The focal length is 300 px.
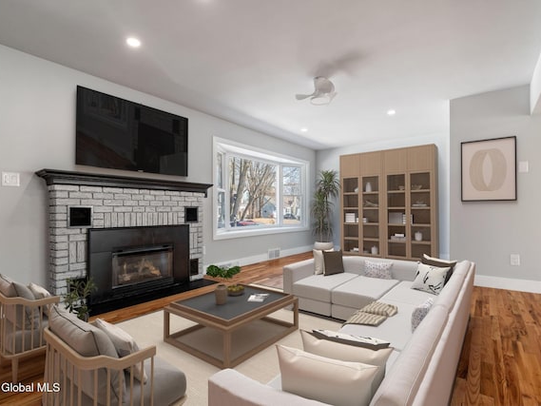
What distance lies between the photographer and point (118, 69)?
3501 millimetres

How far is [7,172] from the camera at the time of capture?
3045 mm

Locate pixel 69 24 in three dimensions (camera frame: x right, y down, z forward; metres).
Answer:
(-1.79, -1.60, 2.64)

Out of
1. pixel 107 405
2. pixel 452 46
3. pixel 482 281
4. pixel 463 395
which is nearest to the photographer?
pixel 107 405

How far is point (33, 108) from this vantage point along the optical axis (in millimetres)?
3223

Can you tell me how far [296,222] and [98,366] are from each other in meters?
6.68

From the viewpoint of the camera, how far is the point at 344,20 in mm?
2609

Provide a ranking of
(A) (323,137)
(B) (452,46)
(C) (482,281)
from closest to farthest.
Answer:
(B) (452,46), (C) (482,281), (A) (323,137)

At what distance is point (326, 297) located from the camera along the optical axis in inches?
122

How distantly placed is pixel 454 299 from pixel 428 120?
458 cm

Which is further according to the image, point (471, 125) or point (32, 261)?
point (471, 125)

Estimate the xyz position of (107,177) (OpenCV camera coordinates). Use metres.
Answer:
(-1.97, -0.31, 3.59)

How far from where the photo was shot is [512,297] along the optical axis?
387 cm

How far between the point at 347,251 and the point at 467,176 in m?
3.04

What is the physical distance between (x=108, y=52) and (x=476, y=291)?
5442mm

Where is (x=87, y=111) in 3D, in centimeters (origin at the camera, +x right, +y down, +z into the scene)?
(-221, -110, 358)

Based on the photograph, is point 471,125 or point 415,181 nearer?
point 471,125

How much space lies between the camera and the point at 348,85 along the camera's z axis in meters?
3.95

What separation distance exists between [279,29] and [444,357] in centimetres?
277

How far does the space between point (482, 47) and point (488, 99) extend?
1.57m

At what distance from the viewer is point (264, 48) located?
305 cm

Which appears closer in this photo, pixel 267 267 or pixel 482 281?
pixel 482 281

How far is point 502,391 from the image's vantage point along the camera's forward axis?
6.41 feet
